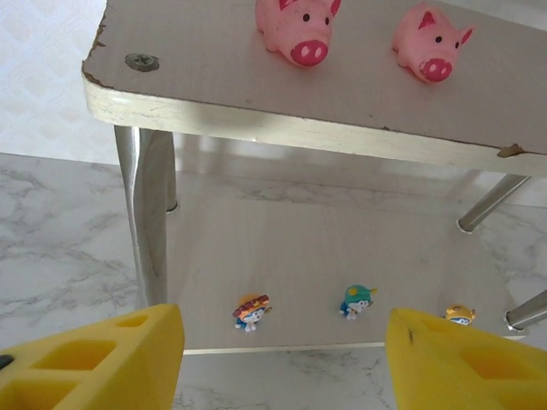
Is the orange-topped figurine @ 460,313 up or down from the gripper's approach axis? down
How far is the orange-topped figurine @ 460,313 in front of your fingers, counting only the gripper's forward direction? 236mm
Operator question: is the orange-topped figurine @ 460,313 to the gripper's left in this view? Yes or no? no
